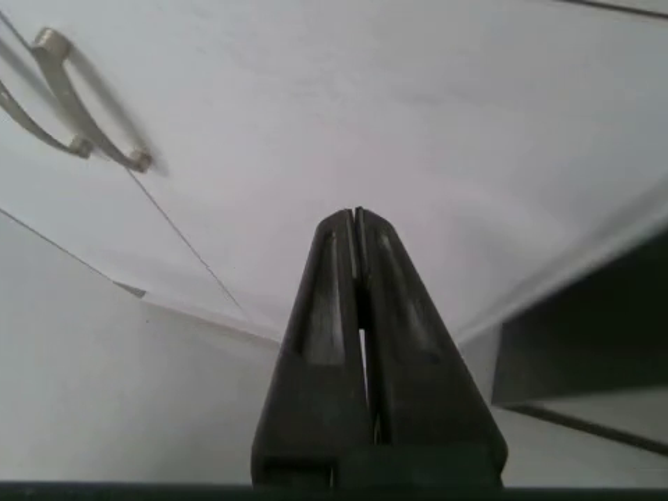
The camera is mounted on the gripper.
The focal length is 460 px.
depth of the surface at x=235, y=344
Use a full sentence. The surface at x=235, y=344 sits 96.5 cm from the camera.
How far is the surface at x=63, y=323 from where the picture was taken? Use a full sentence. In this image, the depth of the surface at x=63, y=323 is roughly 99.6 cm.
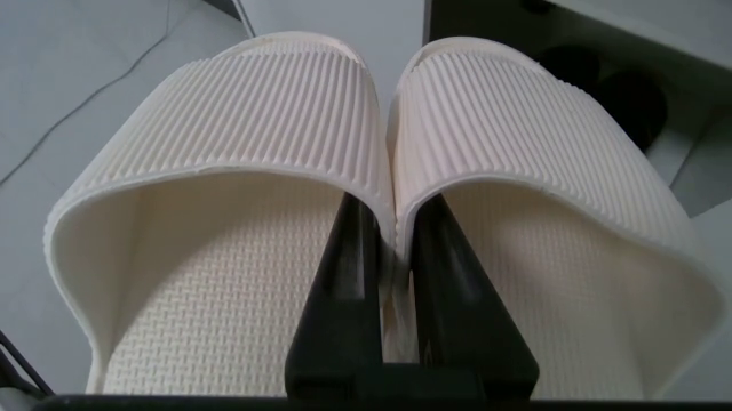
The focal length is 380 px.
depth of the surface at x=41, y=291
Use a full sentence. The surface at x=41, y=291 sits 98.3 cm from the camera.
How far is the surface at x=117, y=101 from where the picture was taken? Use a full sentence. In this image, the depth of the surface at x=117, y=101 is roughly 125.9 cm.
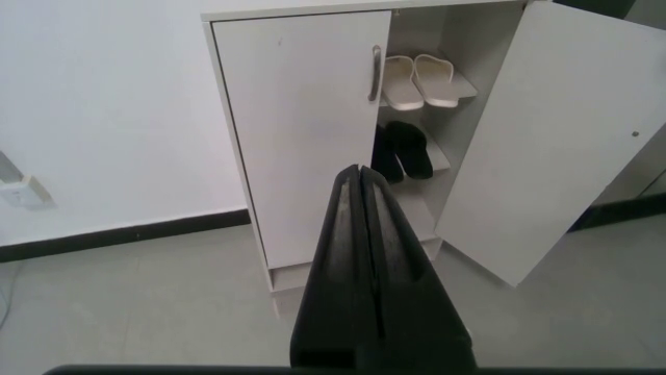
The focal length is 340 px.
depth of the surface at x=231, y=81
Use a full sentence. The surface at x=231, y=81 sits 51.5 cm from the camera.
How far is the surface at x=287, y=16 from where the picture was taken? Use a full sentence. In this image, the depth of the surface at x=287, y=16 is roughly 46.8 cm.
